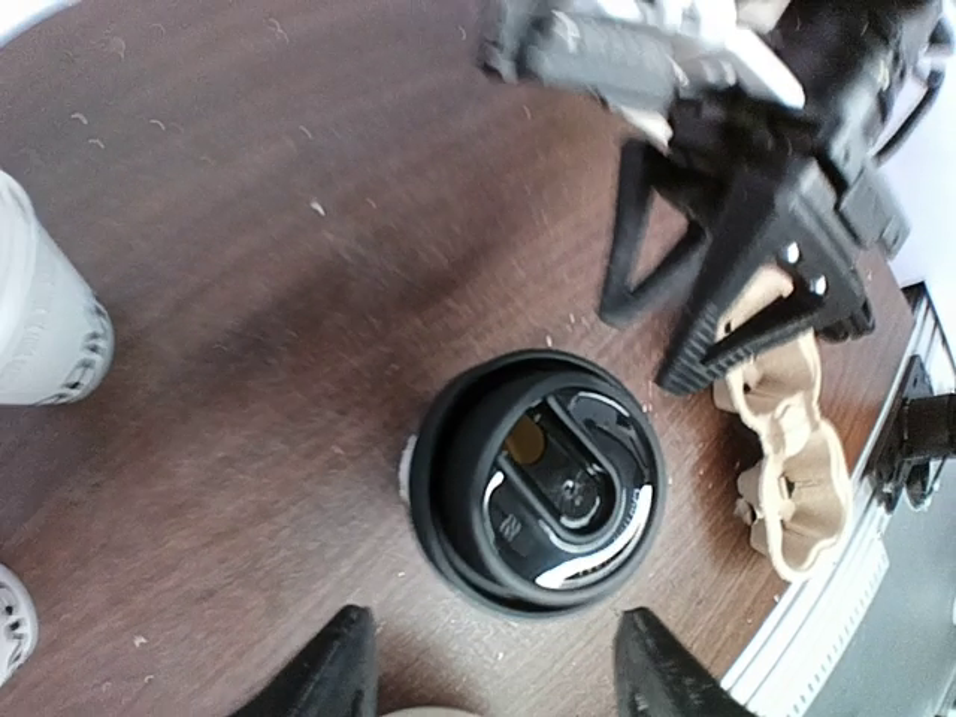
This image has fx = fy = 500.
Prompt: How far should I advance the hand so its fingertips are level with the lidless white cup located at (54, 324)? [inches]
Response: ~3 inches

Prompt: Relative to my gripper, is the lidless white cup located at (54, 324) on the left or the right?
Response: left

